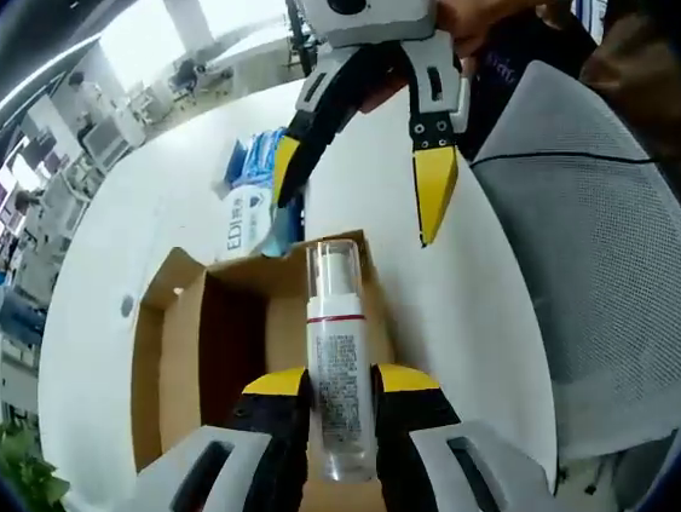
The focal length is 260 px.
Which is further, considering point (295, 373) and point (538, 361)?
point (538, 361)

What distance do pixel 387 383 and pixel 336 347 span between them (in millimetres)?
27

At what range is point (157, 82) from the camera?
9.323 ft

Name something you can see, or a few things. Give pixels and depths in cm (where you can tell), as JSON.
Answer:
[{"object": "box", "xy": [196, 339], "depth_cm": 18.5}, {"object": "clear bottle", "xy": [338, 363]}, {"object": "grey mesh chair", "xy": [601, 266]}]

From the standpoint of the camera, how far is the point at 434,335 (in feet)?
0.790

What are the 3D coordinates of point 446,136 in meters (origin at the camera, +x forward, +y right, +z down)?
(0.109, 0.053, -0.059)

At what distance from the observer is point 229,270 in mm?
223

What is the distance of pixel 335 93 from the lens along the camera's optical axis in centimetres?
14.5

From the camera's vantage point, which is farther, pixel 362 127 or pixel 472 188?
pixel 362 127

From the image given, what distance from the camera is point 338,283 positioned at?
0.122 m

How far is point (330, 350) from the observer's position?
106 millimetres

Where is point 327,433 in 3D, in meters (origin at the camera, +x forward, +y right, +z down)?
(0.088, -0.005, 0.073)

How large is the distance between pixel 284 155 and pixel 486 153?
31.1cm

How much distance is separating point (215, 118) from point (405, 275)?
2.409 ft

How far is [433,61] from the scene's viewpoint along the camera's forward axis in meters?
0.109

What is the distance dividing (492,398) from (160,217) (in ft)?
2.017

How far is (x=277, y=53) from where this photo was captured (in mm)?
1871

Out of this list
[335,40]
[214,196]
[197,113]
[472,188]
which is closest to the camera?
[335,40]
